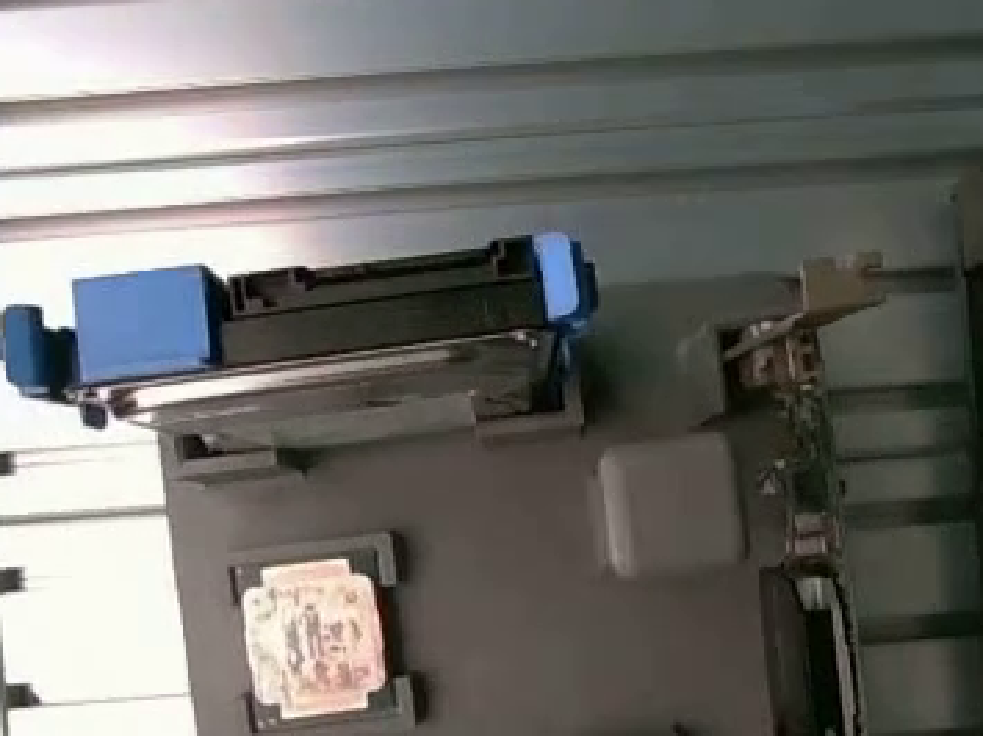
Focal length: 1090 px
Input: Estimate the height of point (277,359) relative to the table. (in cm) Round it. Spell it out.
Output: sixteen centimetres
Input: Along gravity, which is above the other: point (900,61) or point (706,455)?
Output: point (706,455)
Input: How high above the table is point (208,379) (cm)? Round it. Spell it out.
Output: fifteen centimetres
